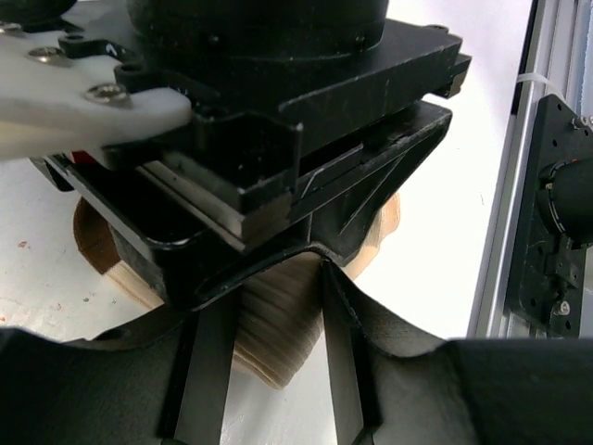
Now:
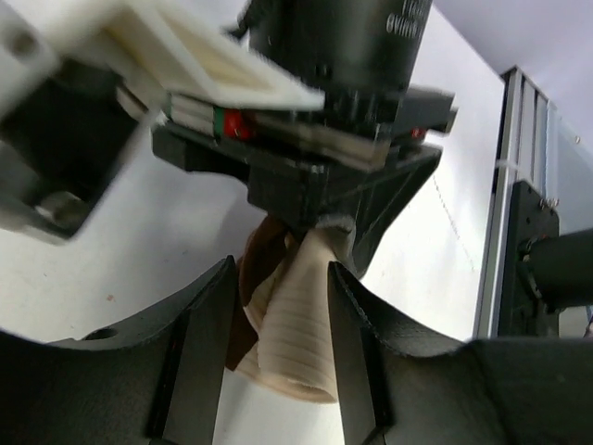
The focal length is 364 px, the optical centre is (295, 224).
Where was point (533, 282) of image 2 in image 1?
[555, 214]
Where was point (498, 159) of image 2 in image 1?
[522, 74]
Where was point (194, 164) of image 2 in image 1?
moved
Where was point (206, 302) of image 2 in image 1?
on the gripper
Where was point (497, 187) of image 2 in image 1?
[518, 106]
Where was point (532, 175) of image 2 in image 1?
[564, 91]
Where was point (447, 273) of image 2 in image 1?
[450, 208]
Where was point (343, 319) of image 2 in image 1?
on the gripper
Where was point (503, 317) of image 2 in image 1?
[518, 255]
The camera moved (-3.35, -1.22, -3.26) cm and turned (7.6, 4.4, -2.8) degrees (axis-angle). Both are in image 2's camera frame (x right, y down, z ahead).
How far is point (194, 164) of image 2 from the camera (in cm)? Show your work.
Match in image 1: it moved, so can't triangulate
Estimated depth: about 11.4 cm
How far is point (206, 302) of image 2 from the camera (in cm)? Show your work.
Match in image 1: it moves with the camera, so can't triangulate
Estimated depth: about 10.1 cm
